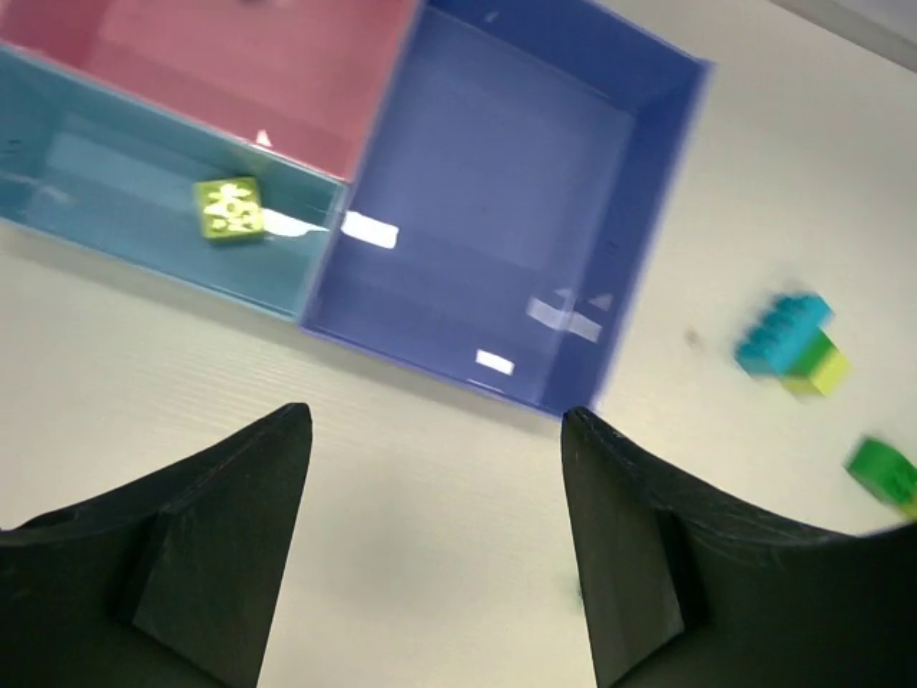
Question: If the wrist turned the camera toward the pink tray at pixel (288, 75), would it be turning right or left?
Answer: left

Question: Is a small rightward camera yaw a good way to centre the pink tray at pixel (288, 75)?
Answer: no

